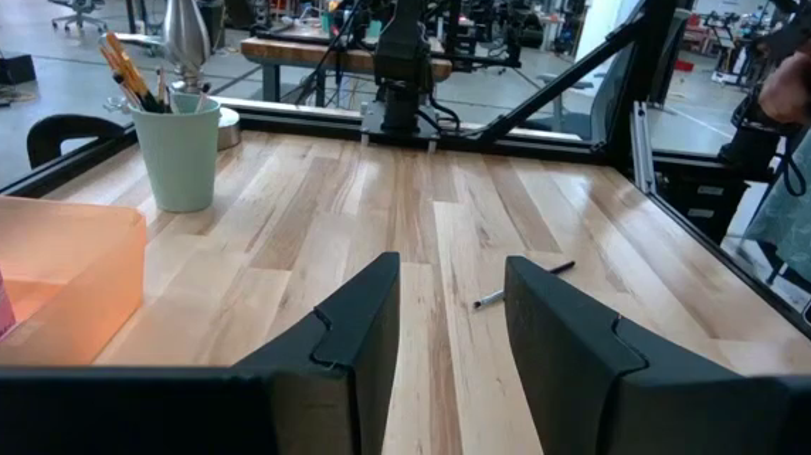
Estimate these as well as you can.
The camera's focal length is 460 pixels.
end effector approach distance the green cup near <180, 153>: 33.8 cm
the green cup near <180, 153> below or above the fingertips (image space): Above
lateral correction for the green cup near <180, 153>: Left
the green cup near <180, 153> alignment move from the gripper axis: 24.0 cm to the left; 4.9 cm down
